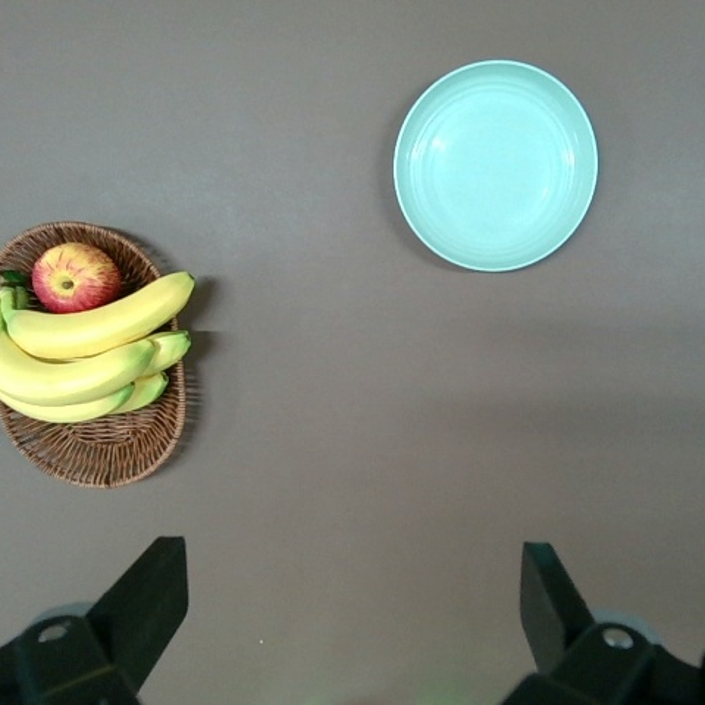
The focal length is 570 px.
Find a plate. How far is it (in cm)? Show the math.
Position in the image: (495, 160)
Endpoints: (495, 60), (495, 270)
Span in pixels = 270 - 60 = 210 px
True span ~ 19.9 cm
Distance = focal length * true span / span in pixels = 570 * 19.9 / 210 = 54.0 cm
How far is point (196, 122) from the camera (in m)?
0.572
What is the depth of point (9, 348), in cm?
52.1
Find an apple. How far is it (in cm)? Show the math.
Position in the image: (74, 278)
Endpoints: (64, 244), (86, 308)
Span in pixels = sqrt((86 - 64)**2 + (308 - 244)**2) = 68 px
True span ~ 6.3 cm
Distance = focal length * true span / span in pixels = 570 * 6.3 / 68 = 52.8 cm
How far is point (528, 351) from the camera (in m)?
0.608
